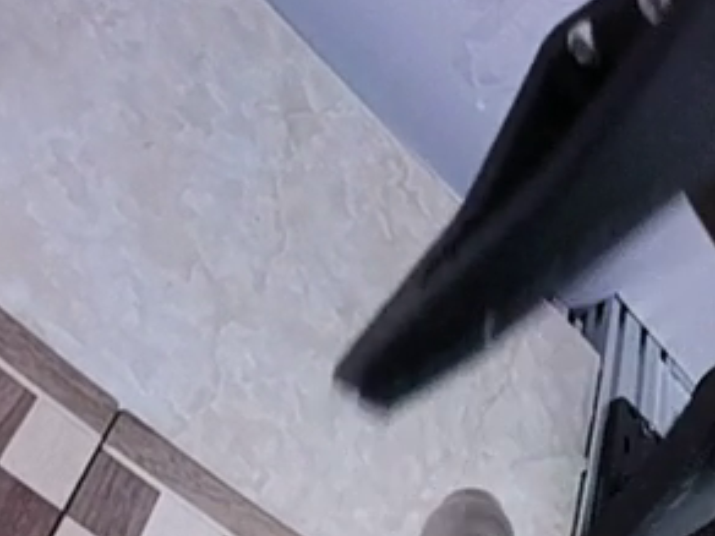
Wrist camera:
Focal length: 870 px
> What's the distance to the surface at (679, 81) from the camera position?
8.3 cm
> I'm trying to figure out if the surface at (113, 466) or the surface at (270, 449) is closer to the camera. Which?
the surface at (113, 466)
> distance the surface at (135, 407) and the surface at (47, 307)
5.5 cm
> What's the camera depth reading for the surface at (410, 18)?
62.9 cm
> What's the distance from my viewpoint to the surface at (47, 307)?
34.0 cm
> is the surface at (135, 407) more distant from the lens than the surface at (138, 485)
yes
